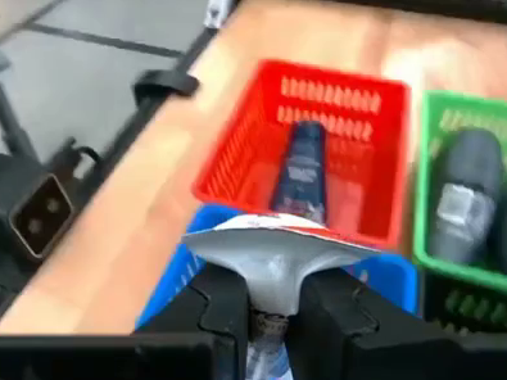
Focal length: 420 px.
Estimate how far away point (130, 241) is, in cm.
28.2
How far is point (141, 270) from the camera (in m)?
0.267
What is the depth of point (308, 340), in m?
0.072
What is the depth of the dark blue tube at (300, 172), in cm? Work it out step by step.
Actual size ~ 3.1 cm
Endpoints: (280, 172), (325, 172)
Size in pixels = 325 - 280 = 45 px
Depth = focal length * actual size / size in pixels = 420 * 3.1 / 45 = 28.9 cm
